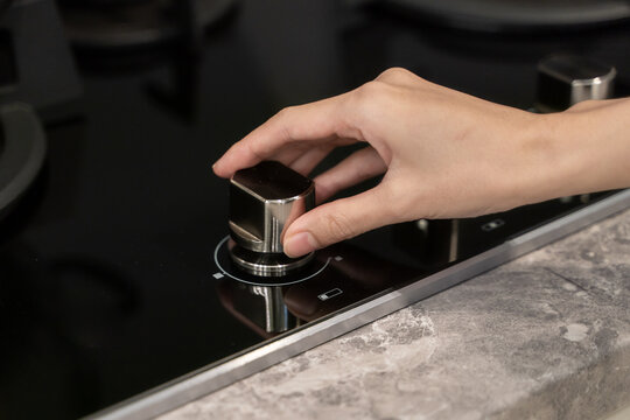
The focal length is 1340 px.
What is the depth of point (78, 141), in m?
0.784
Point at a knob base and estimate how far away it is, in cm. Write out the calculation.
Pixel: (265, 261)
Endpoints: (230, 256), (305, 265)
Apparent size = √((305 − 230)² + (265 − 256)²) = 76 px
Actual size ≈ 3.6 cm
Depth = focal length × actual size ÷ apparent size = 1340 × 3.6 ÷ 76 = 63.5 cm
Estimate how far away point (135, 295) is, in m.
0.637
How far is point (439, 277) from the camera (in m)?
0.636
